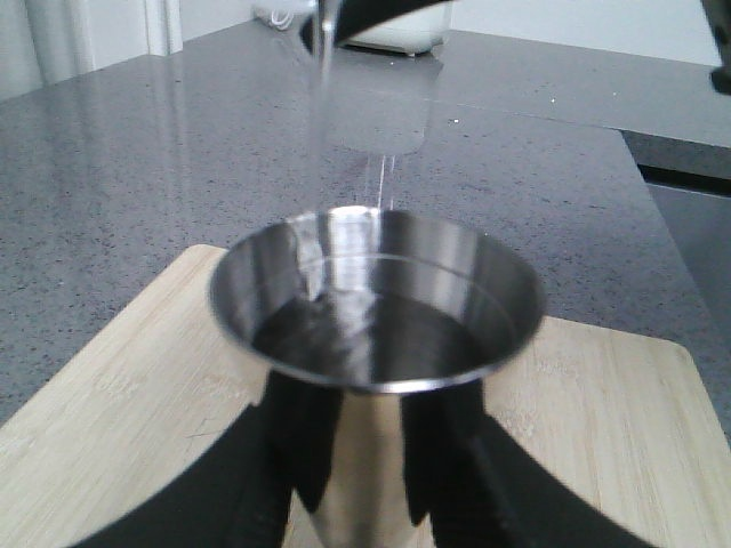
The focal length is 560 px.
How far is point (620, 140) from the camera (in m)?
0.67
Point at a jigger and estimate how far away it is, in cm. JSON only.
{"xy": [377, 316], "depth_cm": 10.7}
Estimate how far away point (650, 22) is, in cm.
118.6
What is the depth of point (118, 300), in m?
0.31
